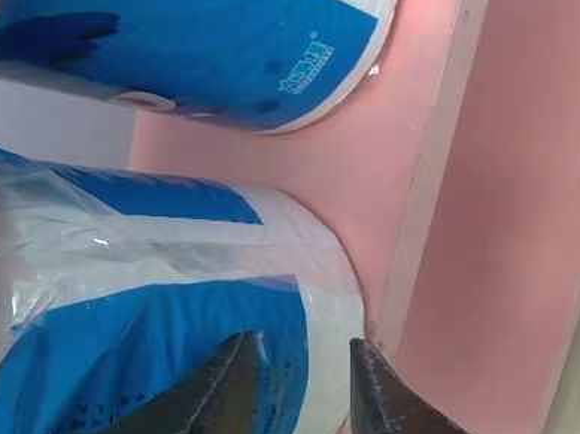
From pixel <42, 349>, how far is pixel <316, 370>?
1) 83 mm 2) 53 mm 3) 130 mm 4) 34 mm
1

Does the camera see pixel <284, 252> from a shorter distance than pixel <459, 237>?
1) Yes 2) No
1

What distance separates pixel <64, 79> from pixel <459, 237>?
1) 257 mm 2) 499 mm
1

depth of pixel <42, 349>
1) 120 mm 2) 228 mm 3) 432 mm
1

